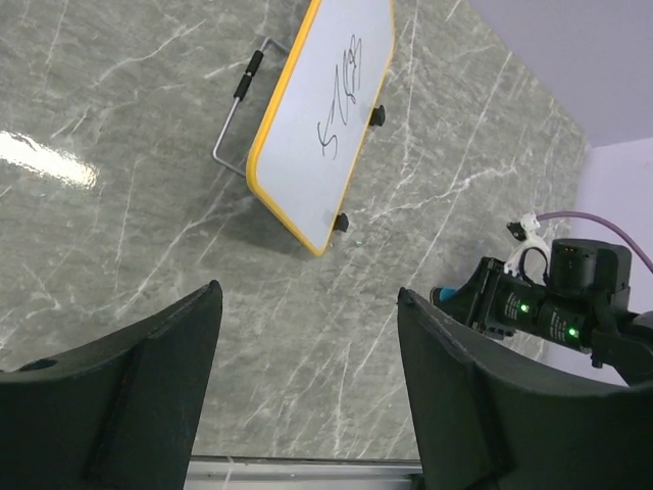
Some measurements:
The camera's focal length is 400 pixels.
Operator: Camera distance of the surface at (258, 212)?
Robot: Maybe 0.435 m.
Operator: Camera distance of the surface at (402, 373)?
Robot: Maybe 0.566 m.
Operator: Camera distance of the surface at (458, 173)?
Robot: Maybe 0.627 m.
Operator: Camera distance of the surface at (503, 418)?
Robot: Maybe 0.060 m.
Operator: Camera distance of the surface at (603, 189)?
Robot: Maybe 0.869 m.
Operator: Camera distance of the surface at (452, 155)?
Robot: Maybe 0.618 m.
